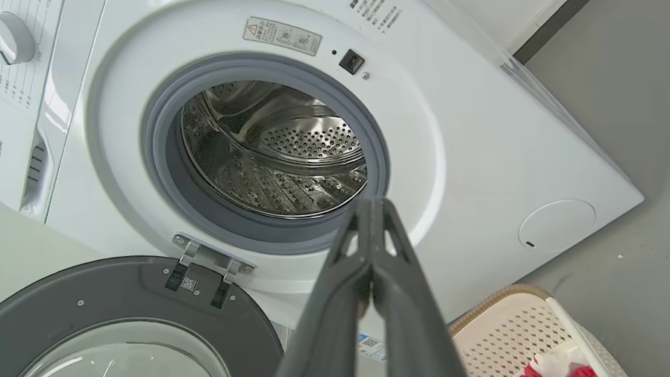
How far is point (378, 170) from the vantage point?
506 mm

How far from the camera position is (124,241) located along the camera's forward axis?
618 millimetres

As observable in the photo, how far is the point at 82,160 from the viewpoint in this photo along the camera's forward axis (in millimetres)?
520

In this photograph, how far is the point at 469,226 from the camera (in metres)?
0.541

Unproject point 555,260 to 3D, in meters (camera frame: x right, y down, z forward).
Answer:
(0.378, 0.125, 0.604)

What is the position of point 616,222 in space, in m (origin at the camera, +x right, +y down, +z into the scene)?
(0.443, 0.054, 0.542)

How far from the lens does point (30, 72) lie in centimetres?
45.1

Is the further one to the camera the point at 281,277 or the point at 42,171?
the point at 281,277

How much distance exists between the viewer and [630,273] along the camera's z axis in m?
0.490

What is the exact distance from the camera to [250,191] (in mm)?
889

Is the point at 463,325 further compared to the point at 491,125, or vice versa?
the point at 463,325

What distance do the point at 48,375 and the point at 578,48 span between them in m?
1.130

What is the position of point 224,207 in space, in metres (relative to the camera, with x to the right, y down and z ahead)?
(-0.187, 0.031, 0.637)

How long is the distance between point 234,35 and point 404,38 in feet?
0.611

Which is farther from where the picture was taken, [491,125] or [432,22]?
[491,125]

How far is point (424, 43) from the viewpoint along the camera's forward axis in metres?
0.381

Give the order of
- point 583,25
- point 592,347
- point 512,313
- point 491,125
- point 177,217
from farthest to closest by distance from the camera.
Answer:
point 583,25 > point 177,217 > point 512,313 > point 491,125 > point 592,347

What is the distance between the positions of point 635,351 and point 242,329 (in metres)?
0.569

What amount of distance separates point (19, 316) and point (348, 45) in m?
0.544

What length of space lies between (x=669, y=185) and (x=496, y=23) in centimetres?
58.2

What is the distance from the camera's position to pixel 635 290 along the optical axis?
476mm

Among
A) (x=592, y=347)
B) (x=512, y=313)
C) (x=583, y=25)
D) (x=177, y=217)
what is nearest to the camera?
(x=592, y=347)

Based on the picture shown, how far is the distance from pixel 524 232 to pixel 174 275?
21.51 inches
